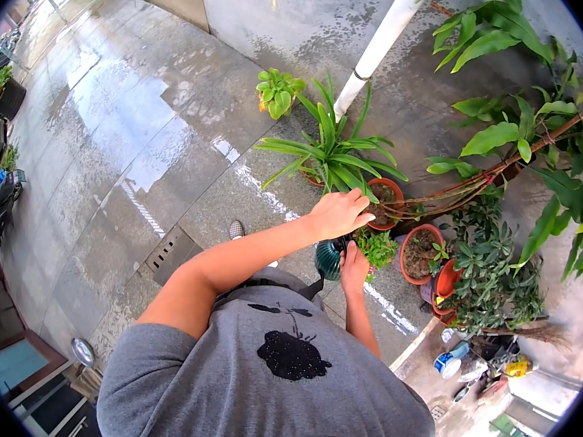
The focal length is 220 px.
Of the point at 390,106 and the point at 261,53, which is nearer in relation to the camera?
the point at 390,106

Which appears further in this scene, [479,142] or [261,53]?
[261,53]

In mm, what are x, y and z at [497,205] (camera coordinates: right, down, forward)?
(937, -42, 690)

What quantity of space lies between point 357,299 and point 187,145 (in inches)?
56.40

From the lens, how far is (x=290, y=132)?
4.697 feet

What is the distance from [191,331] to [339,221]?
0.303 m

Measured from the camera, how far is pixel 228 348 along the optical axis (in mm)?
216

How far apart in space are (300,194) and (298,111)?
57.8 centimetres

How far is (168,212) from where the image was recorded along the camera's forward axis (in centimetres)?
134.6

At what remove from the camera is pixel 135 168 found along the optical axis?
1.346m

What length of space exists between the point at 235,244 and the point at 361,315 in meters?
0.310

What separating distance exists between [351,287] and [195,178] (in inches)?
49.57

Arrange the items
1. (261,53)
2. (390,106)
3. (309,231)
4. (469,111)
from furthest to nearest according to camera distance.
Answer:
(261,53) > (390,106) > (469,111) > (309,231)

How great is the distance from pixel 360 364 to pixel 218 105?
1638 mm

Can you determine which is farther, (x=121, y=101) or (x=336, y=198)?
(x=121, y=101)

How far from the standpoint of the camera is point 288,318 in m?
0.296

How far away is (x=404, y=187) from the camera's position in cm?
131.5

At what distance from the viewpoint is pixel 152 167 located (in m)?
1.347

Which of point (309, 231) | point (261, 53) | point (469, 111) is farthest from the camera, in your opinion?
point (261, 53)

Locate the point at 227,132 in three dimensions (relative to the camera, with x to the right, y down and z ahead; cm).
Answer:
(-42.6, -57.5, 137.8)

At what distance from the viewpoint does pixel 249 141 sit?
140.9 centimetres

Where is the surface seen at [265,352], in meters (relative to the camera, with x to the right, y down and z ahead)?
(-0.029, 0.155, 0.225)

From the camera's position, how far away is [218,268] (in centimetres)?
32.1
